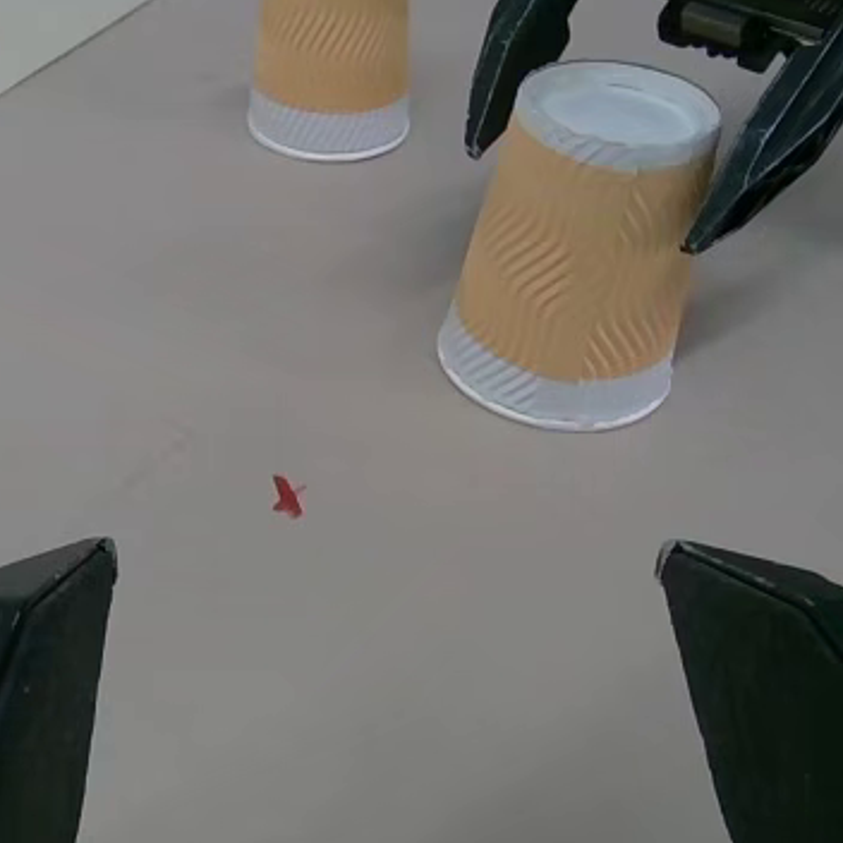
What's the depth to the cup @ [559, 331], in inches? 11 inches
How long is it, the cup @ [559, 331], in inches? 4 inches
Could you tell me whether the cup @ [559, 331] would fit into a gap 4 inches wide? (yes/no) yes
